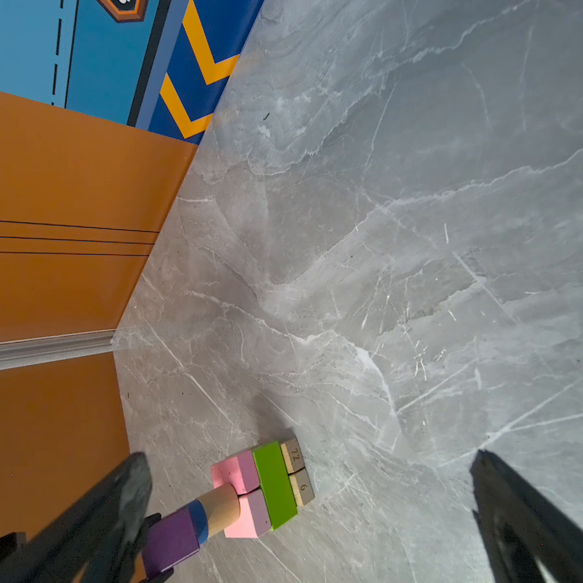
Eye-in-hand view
The arm's lateral step to align the jaws with the lime-green bar seen at (268, 454) is 3.7 centimetres left.
To bring the tool in line with the tan cylinder seen at (219, 503), nudge it left.
